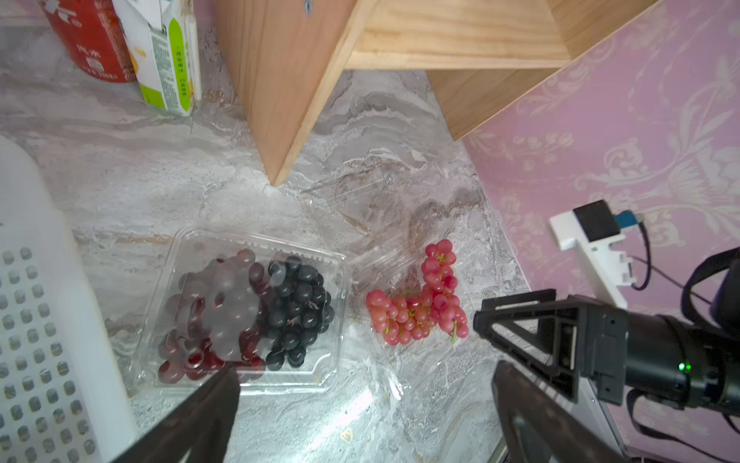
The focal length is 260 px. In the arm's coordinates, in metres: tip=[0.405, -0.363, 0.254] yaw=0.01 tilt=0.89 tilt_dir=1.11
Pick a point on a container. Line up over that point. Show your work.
Container: at (224, 325)
Spot straight below the gripper: (270, 335)
Gap right in the image ≈ -0.043 m
Gap up in the image ≈ 0.010 m
Image right, in the arm's axes = (cos(yaw), sin(yaw)) = (cos(0.01), sin(0.01)) = (1.000, 0.010)
Image up, in the arm's axes = (-sin(yaw), cos(yaw)) = (-0.010, 1.000)
Move = gap right · image right + gap up · image up = -0.043 · (1.000, 0.010) + 0.010 · (-0.010, 1.000) = (-0.043, 0.010) m
Target = tip + move = (0.405, -0.363) + (-0.043, 0.010) = (0.362, -0.353) m
Length of the move = √((-0.043)² + 0.010²) = 0.044 m
Lined up before moving (within 0.02 m)? 0.044 ≥ 0.02, so no
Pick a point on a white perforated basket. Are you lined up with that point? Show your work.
White perforated basket: at (65, 409)
Spot straight below the gripper: (270, 335)
Gap right in the image ≈ -0.148 m
Gap up in the image ≈ -0.051 m
Image right, in the arm's axes = (cos(yaw), sin(yaw)) = (cos(0.01), sin(0.01)) = (1.000, 0.010)
Image up, in the arm's axes = (-sin(yaw), cos(yaw)) = (-0.010, 1.000)
Move = gap right · image right + gap up · image up = -0.148 · (1.000, 0.010) + (-0.051) · (-0.010, 1.000) = (-0.147, -0.052) m
Target = tip + move = (0.405, -0.363) + (-0.147, -0.052) = (0.258, -0.415) m
Length of the move = √((-0.147)² + (-0.052)²) = 0.156 m
Lined up (within 0.02 m)? 0.156 ≥ 0.02, so no
